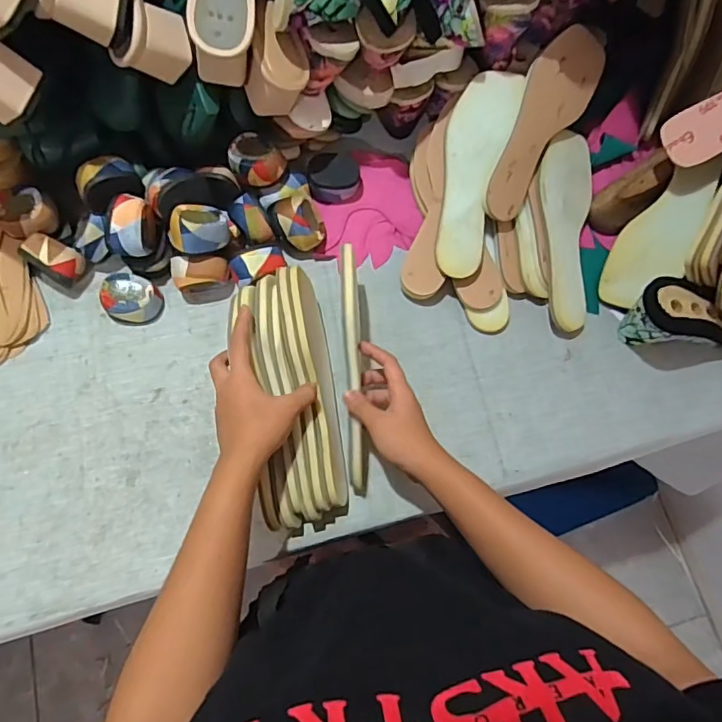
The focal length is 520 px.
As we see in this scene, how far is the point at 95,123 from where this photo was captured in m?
0.543

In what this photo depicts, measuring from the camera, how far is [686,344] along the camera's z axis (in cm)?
60.5

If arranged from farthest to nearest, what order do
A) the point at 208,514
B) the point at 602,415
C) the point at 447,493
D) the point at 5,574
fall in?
the point at 602,415 → the point at 5,574 → the point at 447,493 → the point at 208,514

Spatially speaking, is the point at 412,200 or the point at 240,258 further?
the point at 412,200

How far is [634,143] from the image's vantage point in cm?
66.0

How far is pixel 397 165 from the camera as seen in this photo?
25.64 inches

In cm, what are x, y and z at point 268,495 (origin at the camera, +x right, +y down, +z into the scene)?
(-8.8, 12.9, 49.6)

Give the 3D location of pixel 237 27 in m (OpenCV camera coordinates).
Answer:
(-0.109, -0.294, 0.457)

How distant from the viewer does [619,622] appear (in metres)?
0.348

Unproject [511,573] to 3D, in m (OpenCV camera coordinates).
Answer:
(0.116, 0.164, 0.400)

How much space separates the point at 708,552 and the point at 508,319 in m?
0.870

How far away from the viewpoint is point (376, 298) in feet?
2.009

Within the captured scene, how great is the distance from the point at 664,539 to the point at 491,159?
1.123 meters

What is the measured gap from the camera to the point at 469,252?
583mm

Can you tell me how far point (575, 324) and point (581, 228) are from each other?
122 mm

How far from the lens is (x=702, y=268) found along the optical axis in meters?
0.522

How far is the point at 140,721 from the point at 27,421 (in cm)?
37.3

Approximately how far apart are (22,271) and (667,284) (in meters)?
0.703

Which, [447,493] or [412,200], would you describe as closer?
[447,493]

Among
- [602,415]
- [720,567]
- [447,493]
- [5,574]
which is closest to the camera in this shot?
[447,493]

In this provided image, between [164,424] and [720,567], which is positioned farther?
[720,567]

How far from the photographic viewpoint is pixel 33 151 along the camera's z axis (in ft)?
1.691

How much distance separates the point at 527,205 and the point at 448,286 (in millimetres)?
130
